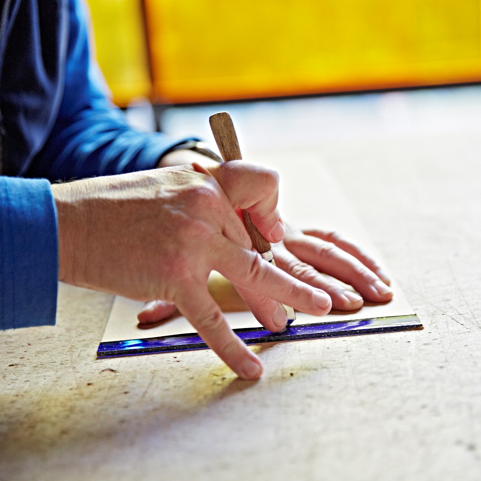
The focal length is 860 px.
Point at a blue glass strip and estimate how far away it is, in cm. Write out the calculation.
Pixel: (260, 336)
Edges: (96, 353), (419, 322)
Span in the image = √((419 - 96)² + (353 - 322)²) = 324 px
Actual span ≈ 21.9 cm
Distance = focal length · actual span / span in the image = 860 · 21.9 / 324 = 58.1 cm
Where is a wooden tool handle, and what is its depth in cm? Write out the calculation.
Pixel: (234, 154)
Edges: (217, 113), (261, 253)
Span in the image = √((261 - 217)² + (253 - 113)²) = 147 px
Actual span ≈ 9.6 cm
Distance = focal length · actual span / span in the image = 860 · 9.6 / 147 = 56.2 cm
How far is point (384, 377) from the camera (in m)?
0.52
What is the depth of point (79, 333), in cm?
61.2
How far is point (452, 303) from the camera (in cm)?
60.6
